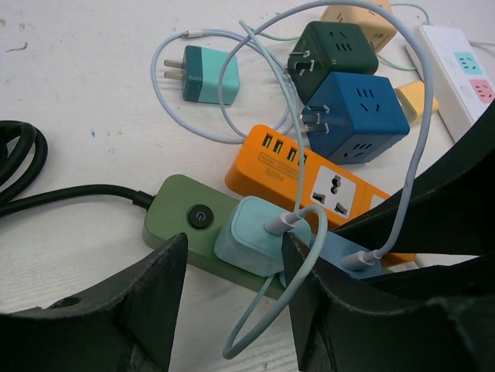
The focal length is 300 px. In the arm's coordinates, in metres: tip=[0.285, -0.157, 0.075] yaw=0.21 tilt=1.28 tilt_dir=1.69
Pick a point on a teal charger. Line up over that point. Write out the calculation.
Teal charger: at (244, 244)
Spot straight below the gripper: (235, 238)
Error right in the image ≈ 0.003 m
Error up in the image ≈ -0.003 m
Image right, in the arm's axes = (cos(yaw), sin(yaw)) = (cos(0.21), sin(0.21)) = (0.978, 0.208)
Image up, in the arm's axes = (-sin(yaw), cos(yaw)) = (-0.208, 0.978)
Move = error right × image right + error up × image up = 0.003 × (0.978, 0.208) + (-0.003) × (-0.208, 0.978) = (0.004, -0.002) m
New position = tip + move = (0.285, -0.157) + (0.004, -0.002) = (0.289, -0.159) m
Length of the move = √(0.004² + (-0.002)²) = 0.004 m
Lined up already (within 0.02 m)? 0.004 < 0.02, so yes
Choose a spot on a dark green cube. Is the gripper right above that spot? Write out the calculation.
Dark green cube: at (329, 46)
Spot straight below the gripper: (235, 238)
Error right in the image ≈ 0.083 m
Error up in the image ≈ 0.177 m
Image right, in the arm's axes = (cos(yaw), sin(yaw)) = (cos(0.21), sin(0.21)) = (0.978, 0.208)
Image up, in the arm's axes = (-sin(yaw), cos(yaw)) = (-0.208, 0.978)
Move = error right × image right + error up × image up = 0.083 × (0.978, 0.208) + 0.177 × (-0.208, 0.978) = (0.044, 0.190) m
New position = tip + move = (0.285, -0.157) + (0.044, 0.190) = (0.329, 0.033) m
Length of the move = √(0.044² + 0.190²) = 0.195 m
Lined up (within 0.02 m)? 0.195 ≥ 0.02, so no
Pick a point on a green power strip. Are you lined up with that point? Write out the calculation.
Green power strip: at (181, 197)
Spot straight below the gripper: (235, 238)
Error right in the image ≈ -0.026 m
Error up in the image ≈ 0.035 m
Image right, in the arm's axes = (cos(yaw), sin(yaw)) = (cos(0.21), sin(0.21)) = (0.978, 0.208)
Image up, in the arm's axes = (-sin(yaw), cos(yaw)) = (-0.208, 0.978)
Move = error right × image right + error up × image up = -0.026 × (0.978, 0.208) + 0.035 × (-0.208, 0.978) = (-0.033, 0.029) m
New position = tip + move = (0.285, -0.157) + (-0.033, 0.029) = (0.252, -0.128) m
Length of the move = √((-0.033)² + 0.029²) = 0.044 m
Lined up (within 0.02 m)? 0.044 ≥ 0.02, so no
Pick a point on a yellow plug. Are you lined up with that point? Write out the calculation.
Yellow plug: at (379, 30)
Spot straight below the gripper: (235, 238)
Error right in the image ≈ 0.150 m
Error up in the image ≈ 0.231 m
Image right, in the arm's axes = (cos(yaw), sin(yaw)) = (cos(0.21), sin(0.21)) = (0.978, 0.208)
Image up, in the arm's axes = (-sin(yaw), cos(yaw)) = (-0.208, 0.978)
Move = error right × image right + error up × image up = 0.150 × (0.978, 0.208) + 0.231 × (-0.208, 0.978) = (0.099, 0.257) m
New position = tip + move = (0.285, -0.157) + (0.099, 0.257) = (0.384, 0.100) m
Length of the move = √(0.099² + 0.257²) = 0.275 m
Lined up (within 0.02 m)? 0.275 ≥ 0.02, so no
